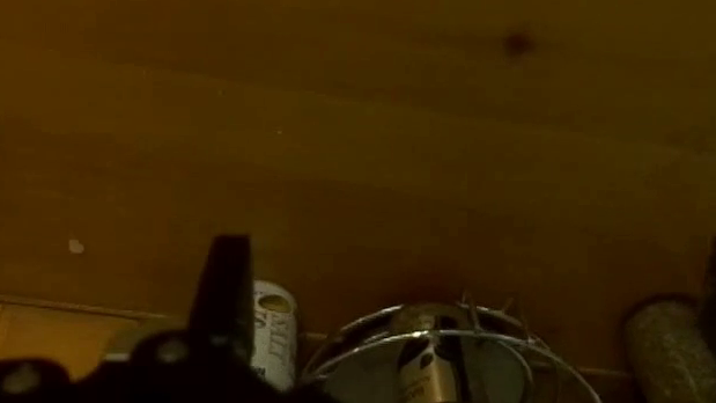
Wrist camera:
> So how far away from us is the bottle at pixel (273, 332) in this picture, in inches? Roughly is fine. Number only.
17
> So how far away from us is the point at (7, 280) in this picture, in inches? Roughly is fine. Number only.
17
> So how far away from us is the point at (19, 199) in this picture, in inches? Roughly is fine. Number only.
16
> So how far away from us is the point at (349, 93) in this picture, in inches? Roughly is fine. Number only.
15
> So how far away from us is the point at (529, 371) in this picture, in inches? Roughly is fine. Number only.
18
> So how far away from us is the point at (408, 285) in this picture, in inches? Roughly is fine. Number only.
18
